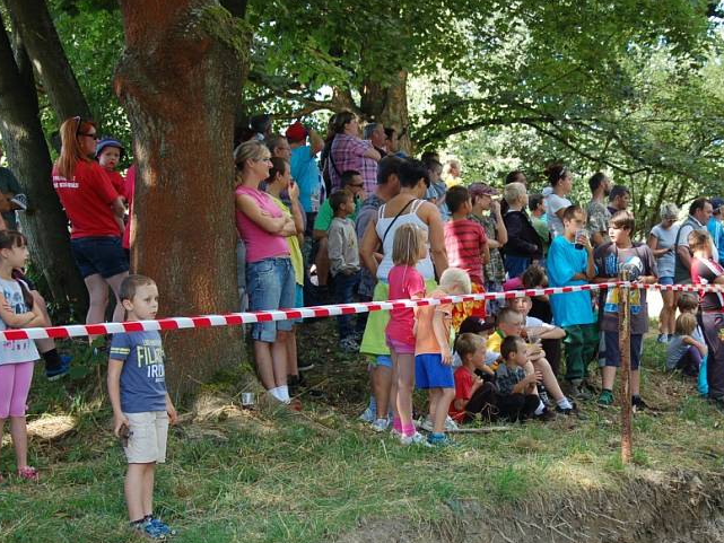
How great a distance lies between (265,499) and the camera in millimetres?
6177

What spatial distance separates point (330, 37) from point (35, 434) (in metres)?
5.83

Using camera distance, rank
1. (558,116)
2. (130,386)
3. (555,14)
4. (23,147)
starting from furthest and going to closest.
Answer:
(558,116), (555,14), (23,147), (130,386)

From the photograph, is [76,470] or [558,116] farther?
[558,116]

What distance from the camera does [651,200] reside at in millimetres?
26825

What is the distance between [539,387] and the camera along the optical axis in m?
9.41

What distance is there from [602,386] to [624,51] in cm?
760

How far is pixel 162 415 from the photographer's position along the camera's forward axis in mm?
5798

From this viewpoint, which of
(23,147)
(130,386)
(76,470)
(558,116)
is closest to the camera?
(130,386)

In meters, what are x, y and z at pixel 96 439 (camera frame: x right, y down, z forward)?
(-1.93, 1.22, 7.39)

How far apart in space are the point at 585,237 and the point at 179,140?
458 centimetres

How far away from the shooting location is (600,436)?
27.7ft

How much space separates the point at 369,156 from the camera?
11.1m

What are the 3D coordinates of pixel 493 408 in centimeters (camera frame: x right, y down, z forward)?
(113, 118, 872)

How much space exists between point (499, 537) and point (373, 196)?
4365 millimetres

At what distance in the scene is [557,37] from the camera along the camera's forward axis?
575 inches

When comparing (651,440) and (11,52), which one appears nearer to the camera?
(651,440)

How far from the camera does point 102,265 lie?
30.5 feet

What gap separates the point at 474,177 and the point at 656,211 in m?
4.71

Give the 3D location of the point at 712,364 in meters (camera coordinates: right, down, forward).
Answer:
(3.56, 0.94, 10.22)

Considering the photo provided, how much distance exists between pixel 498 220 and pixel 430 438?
326 cm

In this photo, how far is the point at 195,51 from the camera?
7.49 m

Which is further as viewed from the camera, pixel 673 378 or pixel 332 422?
pixel 673 378
